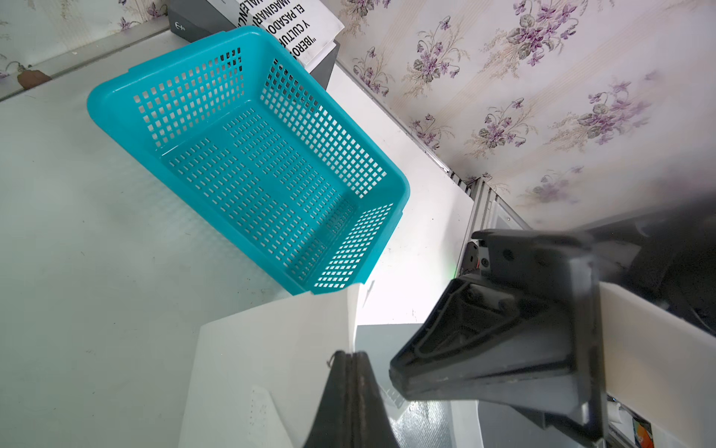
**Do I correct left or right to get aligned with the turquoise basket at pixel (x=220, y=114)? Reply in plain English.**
To reach the turquoise basket, the hand has to go left.

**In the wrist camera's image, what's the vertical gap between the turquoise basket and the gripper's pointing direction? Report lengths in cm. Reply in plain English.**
Relative to where the jaws point in the wrist view, the turquoise basket is 4.7 cm up.

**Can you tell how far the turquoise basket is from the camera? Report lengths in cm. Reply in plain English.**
The camera sees the turquoise basket at a depth of 41.4 cm.

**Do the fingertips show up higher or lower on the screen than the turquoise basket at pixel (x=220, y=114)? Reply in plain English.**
The fingertips are lower in the picture.

